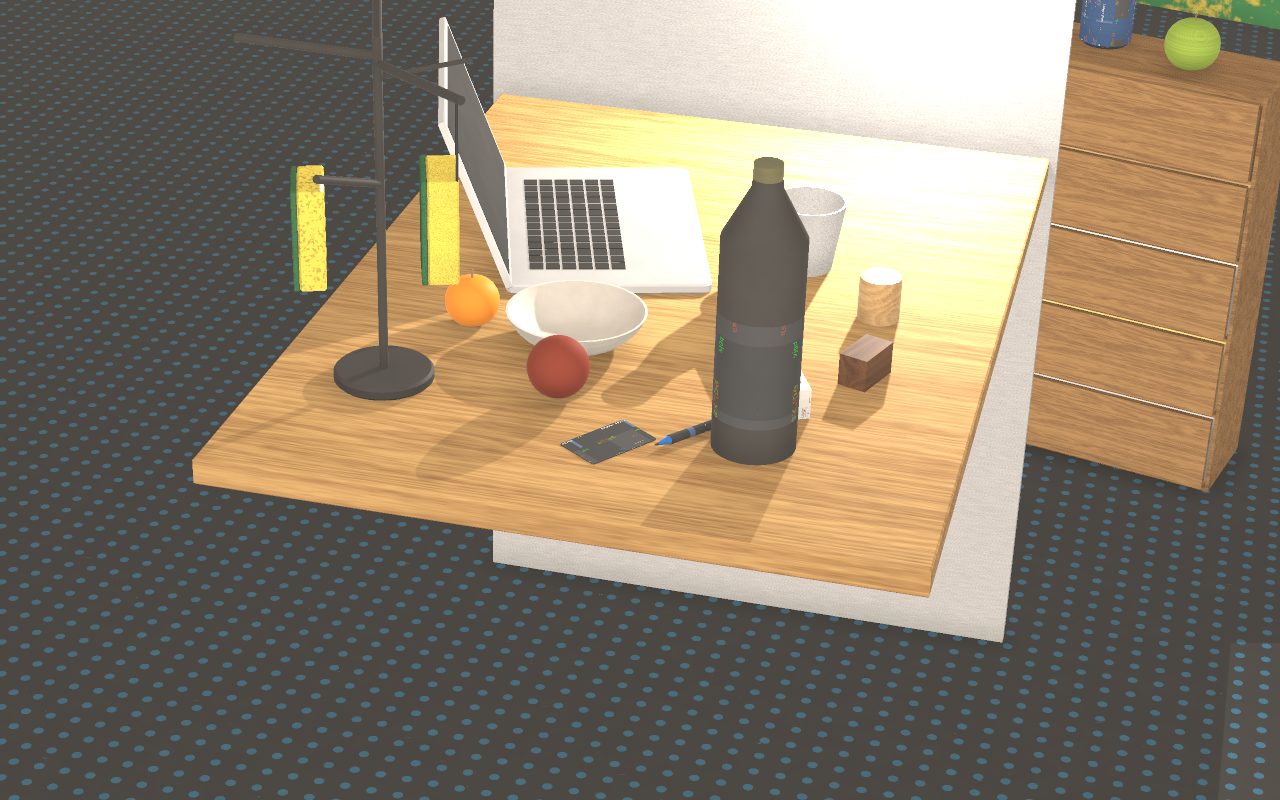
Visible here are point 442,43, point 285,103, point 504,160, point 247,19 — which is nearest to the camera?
point 442,43

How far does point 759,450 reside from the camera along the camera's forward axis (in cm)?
254.7

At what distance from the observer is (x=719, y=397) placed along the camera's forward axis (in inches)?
100.10

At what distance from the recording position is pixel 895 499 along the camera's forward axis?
2.50m

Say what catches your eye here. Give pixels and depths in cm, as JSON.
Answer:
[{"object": "bottle", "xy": [760, 323], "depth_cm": 248.0}, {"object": "bowl", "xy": [578, 313], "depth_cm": 282.9}]

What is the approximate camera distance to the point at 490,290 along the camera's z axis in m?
2.79

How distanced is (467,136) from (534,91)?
1.712 ft

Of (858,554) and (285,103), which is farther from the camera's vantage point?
(285,103)

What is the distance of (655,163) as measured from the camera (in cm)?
324.4

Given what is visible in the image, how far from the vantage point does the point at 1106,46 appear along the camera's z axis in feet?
12.79

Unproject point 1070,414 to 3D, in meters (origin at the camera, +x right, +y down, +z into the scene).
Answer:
(0.696, 0.023, 4.096)

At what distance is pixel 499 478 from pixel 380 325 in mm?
253

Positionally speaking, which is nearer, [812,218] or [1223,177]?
[812,218]

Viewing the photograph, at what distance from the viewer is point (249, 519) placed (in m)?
3.89

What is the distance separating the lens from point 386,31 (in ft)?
19.15

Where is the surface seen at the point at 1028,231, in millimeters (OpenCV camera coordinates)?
(474, -206, 3091)

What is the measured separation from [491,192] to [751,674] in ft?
3.02

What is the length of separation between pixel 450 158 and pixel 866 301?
21.67 inches
